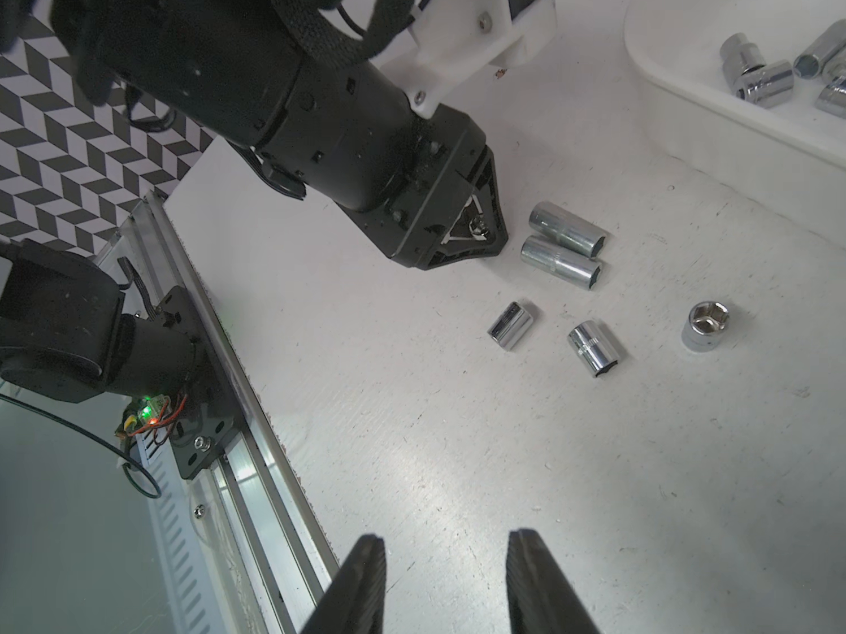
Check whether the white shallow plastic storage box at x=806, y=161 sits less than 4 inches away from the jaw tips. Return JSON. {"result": false}
